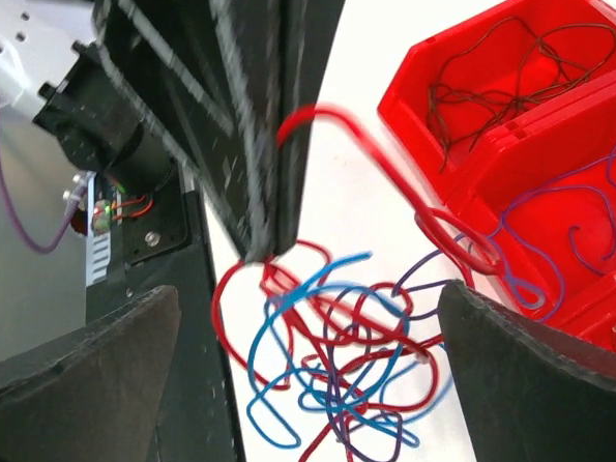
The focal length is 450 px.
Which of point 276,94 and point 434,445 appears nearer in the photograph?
point 276,94

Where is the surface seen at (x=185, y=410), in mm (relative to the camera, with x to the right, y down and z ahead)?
(-97, 143, 352)

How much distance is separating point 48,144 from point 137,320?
22.05 inches

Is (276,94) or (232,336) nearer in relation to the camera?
(276,94)

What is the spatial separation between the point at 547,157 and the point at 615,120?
0.06m

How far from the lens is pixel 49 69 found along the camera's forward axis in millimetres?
364

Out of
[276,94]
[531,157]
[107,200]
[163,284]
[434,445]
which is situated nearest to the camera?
[276,94]

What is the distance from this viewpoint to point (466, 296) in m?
0.13

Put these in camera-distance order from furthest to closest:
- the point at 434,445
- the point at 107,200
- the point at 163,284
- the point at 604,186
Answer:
the point at 107,200 > the point at 163,284 > the point at 604,186 > the point at 434,445

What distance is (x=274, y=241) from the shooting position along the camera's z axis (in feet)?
0.41

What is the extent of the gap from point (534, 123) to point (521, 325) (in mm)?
247

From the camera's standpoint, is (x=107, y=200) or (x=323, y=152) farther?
(x=107, y=200)

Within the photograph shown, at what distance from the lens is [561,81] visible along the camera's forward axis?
40.2 centimetres

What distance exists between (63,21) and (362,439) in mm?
407

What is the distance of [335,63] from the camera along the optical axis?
50.2 cm

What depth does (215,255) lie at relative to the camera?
419mm

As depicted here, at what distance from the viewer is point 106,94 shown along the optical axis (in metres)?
0.40

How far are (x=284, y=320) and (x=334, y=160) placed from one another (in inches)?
6.52

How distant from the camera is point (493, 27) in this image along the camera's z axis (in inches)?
14.69

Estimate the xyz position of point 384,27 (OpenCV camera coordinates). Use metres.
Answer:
(0.087, -0.232, 0.512)

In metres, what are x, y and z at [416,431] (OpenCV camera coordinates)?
(0.074, 0.137, 0.301)

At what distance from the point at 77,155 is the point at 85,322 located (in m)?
0.16

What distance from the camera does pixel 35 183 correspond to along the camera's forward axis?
54.2 centimetres
